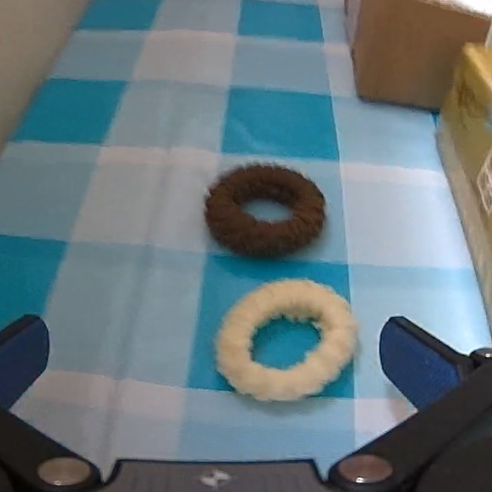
Query: is a 83 mm opening between the fingers wide enough for the cream scrunchie seen at x=298, y=300? True or false?
Result: True.
Query: In the camera view, which way is the cream scrunchie seen at x=298, y=300 from the cardboard box seen at x=405, y=40: left or right?
Result: Left.
Query: Quick check: is the brown scrunchie seen at x=233, y=226 narrow enough for fingers that open to 84 mm? True or false?
Result: True.
Query: Compared with the cardboard box seen at x=405, y=40, is the brown scrunchie seen at x=233, y=226 further right or left in the photo?
Result: Left.
Query: Toward the cardboard box seen at x=405, y=40 in the image: is the brown scrunchie seen at x=233, y=226 moved up or down?
Result: Up.
